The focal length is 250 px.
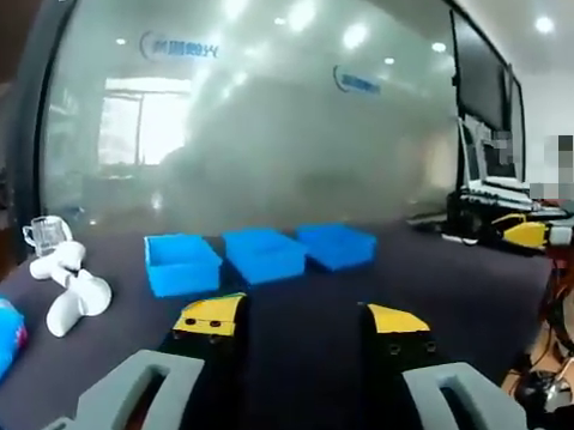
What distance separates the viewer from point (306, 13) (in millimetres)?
684

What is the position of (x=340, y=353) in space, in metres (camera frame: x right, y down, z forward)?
(0.056, 0.156, 0.249)

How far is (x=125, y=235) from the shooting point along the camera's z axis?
597 mm

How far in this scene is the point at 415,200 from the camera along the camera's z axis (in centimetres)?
111.8

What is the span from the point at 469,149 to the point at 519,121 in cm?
304.0

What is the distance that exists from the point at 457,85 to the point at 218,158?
2.449 ft

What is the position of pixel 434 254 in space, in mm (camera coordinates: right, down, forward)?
(360, 106, 548)

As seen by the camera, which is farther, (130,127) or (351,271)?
(130,127)

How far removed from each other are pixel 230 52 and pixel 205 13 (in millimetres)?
159

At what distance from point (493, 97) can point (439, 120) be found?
0.43 m

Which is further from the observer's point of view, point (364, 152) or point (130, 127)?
point (364, 152)

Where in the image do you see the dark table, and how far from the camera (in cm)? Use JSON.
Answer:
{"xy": [310, 321], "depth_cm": 31.5}

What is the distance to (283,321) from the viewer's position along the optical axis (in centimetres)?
31.5

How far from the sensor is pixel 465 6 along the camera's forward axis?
3.637 ft

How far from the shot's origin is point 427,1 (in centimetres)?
95.6

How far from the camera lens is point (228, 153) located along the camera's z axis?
2.272 ft

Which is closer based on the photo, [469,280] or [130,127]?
[469,280]

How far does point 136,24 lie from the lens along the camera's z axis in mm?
471
